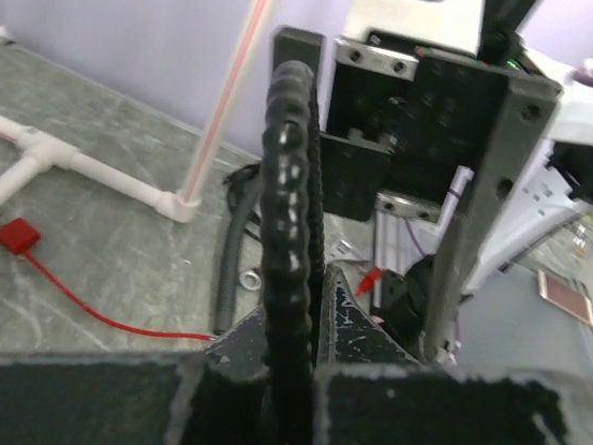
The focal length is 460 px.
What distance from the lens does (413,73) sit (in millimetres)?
199

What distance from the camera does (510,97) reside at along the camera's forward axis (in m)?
0.178

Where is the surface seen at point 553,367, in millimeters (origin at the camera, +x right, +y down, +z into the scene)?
(475, 268, 813)

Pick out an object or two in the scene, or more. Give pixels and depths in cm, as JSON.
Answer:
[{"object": "red connector", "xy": [16, 235], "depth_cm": 54.9}]

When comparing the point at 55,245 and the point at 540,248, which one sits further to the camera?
the point at 540,248

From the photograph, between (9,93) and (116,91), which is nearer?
(9,93)

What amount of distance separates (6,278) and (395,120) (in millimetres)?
489

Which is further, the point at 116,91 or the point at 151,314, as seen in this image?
the point at 116,91

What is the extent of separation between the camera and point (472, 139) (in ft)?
0.681

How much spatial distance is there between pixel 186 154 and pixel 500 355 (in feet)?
2.075

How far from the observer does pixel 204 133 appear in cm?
56.0

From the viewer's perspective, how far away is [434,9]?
0.196 m

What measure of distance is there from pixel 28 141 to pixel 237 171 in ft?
0.970

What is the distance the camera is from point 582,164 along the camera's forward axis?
470mm

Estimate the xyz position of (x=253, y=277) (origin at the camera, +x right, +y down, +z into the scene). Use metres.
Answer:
(-0.058, 0.076, 0.659)

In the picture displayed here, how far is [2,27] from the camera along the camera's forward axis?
79.8 cm

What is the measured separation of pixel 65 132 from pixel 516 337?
0.825 metres

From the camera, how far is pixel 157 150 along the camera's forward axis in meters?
0.751
